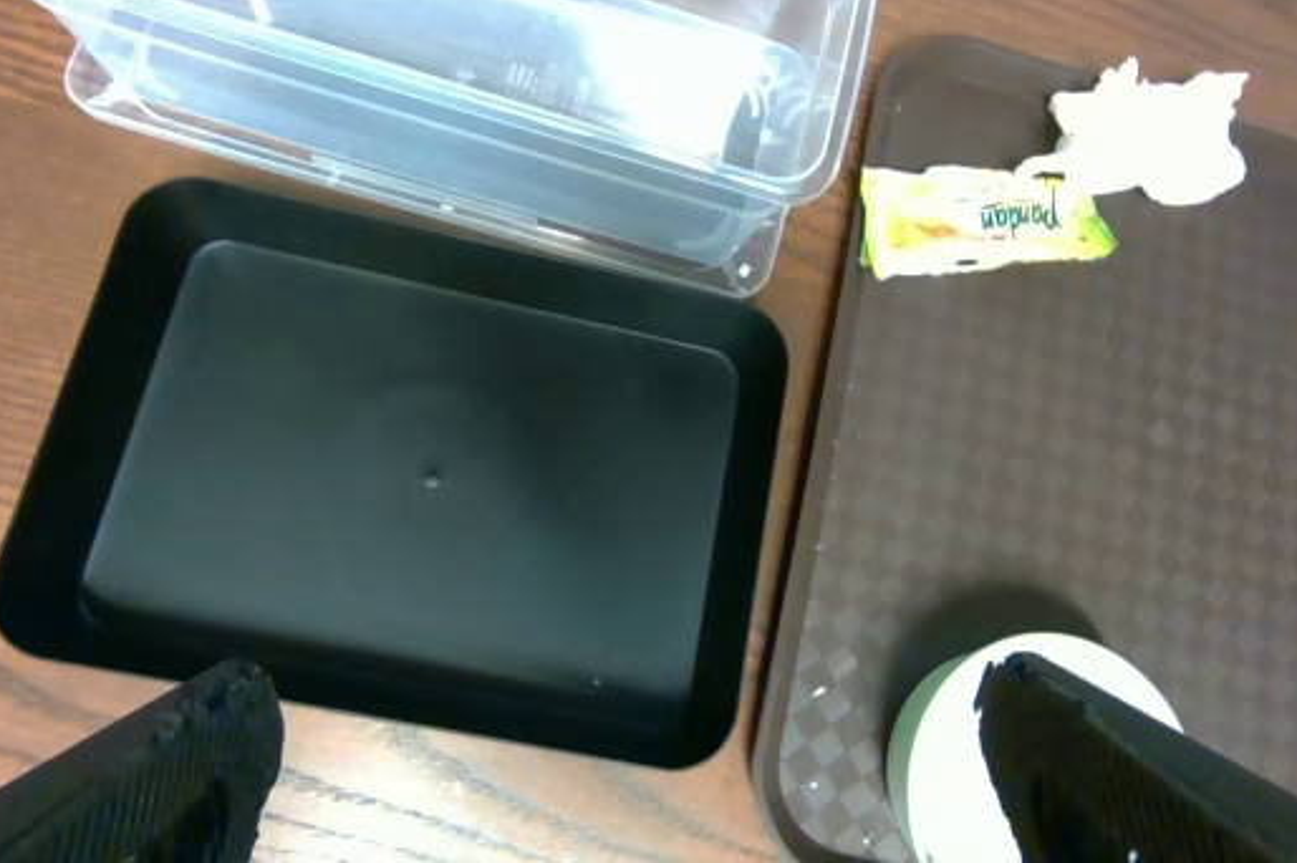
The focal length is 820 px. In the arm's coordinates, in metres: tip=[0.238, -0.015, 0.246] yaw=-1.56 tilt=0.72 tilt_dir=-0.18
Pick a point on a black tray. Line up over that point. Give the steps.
Black tray: pixel (397, 485)
Spot straight below the gripper: (526, 639)
Gap right in the picture ≈ -0.055 m
Gap up in the picture ≈ 0.062 m
Picture right, in the arm's axes = (cos(yaw), sin(yaw)) = (cos(-1.56), sin(-1.56)) = (0.011, -1.000)
Picture up, in the arm's axes = (-sin(yaw), cos(yaw)) = (1.000, 0.011)
Move = gap right × picture right + gap up × picture up = -0.055 × (0.011, -1.000) + 0.062 × (1.000, 0.011) = (0.061, 0.056) m
Goal = tip + move = (0.238, -0.015) + (0.061, 0.056) = (0.299, 0.041) m
Distance to move = √(0.061² + 0.056²) = 0.083 m
Lined up before the move (within 0.02 m)? 0.083 ≥ 0.02, so no
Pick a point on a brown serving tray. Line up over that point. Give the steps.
Brown serving tray: pixel (1109, 463)
Spot straight below the gripper: (526, 639)
Gap right in the picture ≈ 0.275 m
Gap up in the picture ≈ 0.081 m
Picture right, in the arm's axes = (cos(yaw), sin(yaw)) = (cos(-1.56), sin(-1.56)) = (0.011, -1.000)
Picture up, in the arm's axes = (-sin(yaw), cos(yaw)) = (1.000, 0.011)
Move = gap right × picture right + gap up × picture up = 0.275 × (0.011, -1.000) + 0.081 × (1.000, 0.011) = (0.084, -0.274) m
Goal = tip + move = (0.238, -0.015) + (0.084, -0.274) = (0.322, -0.289) m
Distance to move = √(0.084² + (-0.274)²) = 0.287 m
Lined up before the move (within 0.02 m)? 0.287 ≥ 0.02, so no
